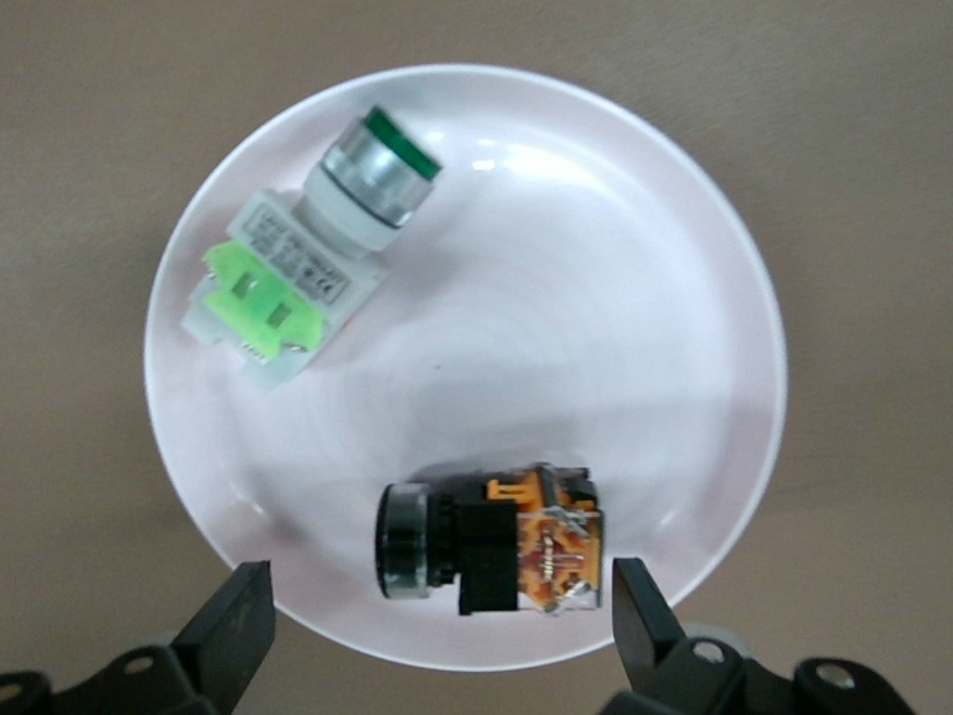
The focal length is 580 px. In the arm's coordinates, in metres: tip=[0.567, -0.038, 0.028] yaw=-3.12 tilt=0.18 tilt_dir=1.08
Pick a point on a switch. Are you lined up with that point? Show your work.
Switch: at (492, 544)
Spot straight below the gripper: (445, 553)
Error right in the picture ≈ 0.014 m
Error up in the picture ≈ 0.004 m
Picture right, in the arm's axes = (cos(yaw), sin(yaw)) = (cos(-3.12), sin(-3.12)) = (-1.000, -0.022)
Picture up, in the arm's axes = (-sin(yaw), cos(yaw)) = (0.022, -1.000)
Move = error right · picture right + error up · picture up = 0.014 · (-1.000, -0.022) + 0.004 · (0.022, -1.000) = (-0.014, -0.004) m
New position = tip + move = (0.567, -0.038) + (-0.014, -0.004) = (0.553, -0.042) m
Length of the move = √((-0.014)² + (-0.004)²) = 0.015 m
Lined up (within 0.02 m)? 0.015 < 0.02, so yes
